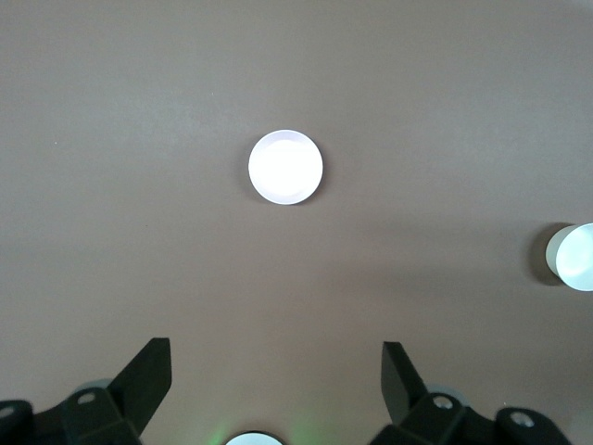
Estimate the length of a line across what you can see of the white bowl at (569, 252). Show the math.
Physical size ≈ 10.2 cm
Edges: (569, 226), (569, 286)
Size in the image = 286 − 226 = 60 px
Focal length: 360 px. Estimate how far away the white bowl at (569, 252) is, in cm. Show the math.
Distance from the camera = focal length × physical size ÷ size in the image = 360 × 10.2 ÷ 60 = 61.2 cm
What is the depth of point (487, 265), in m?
0.65
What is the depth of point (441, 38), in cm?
59.3
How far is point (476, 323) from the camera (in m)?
0.67
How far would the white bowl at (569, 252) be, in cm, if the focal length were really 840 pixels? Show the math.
Distance from the camera = focal length × physical size ÷ size in the image = 840 × 10.2 ÷ 60 = 142.8 cm
